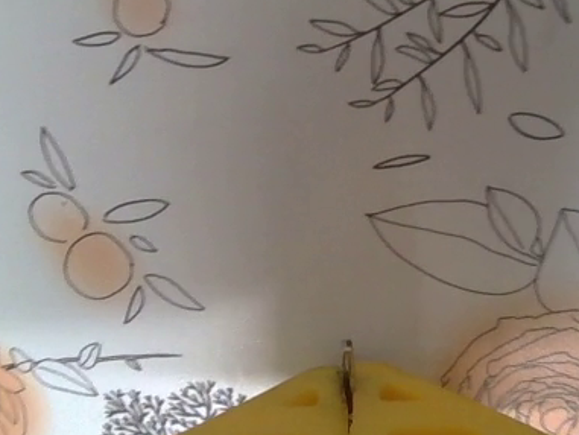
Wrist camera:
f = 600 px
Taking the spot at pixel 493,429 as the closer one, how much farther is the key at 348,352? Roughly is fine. 1 inch
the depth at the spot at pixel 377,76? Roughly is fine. 3 inches
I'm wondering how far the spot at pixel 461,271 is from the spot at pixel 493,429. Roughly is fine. 1 inch
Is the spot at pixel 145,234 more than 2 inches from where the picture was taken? yes
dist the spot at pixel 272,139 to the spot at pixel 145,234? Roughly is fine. 1 inch
